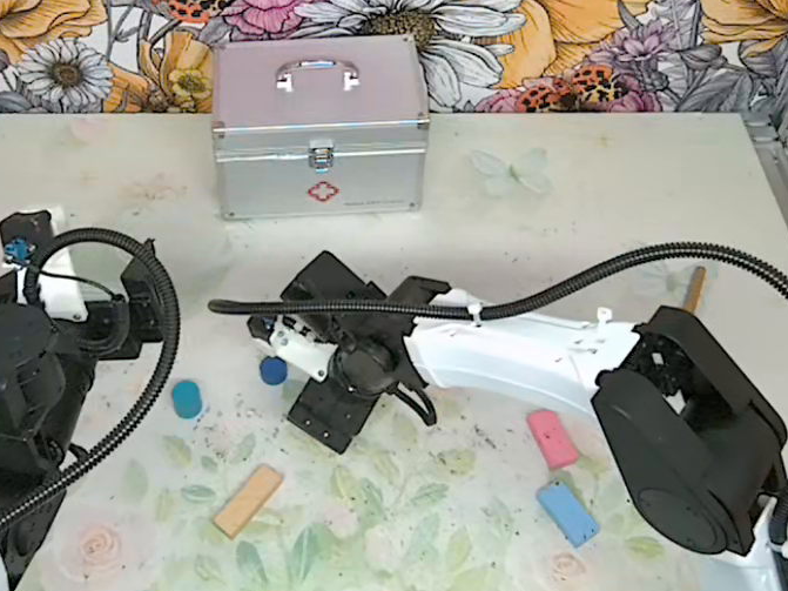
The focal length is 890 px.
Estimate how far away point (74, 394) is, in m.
0.650
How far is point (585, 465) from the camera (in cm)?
92.2
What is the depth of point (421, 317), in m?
0.688
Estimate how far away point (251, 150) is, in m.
1.032
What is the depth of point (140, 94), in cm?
123.8
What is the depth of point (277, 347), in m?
0.868
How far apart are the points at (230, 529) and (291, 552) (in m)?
0.063
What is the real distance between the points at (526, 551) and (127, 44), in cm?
76.9
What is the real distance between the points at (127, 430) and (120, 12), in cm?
71.1
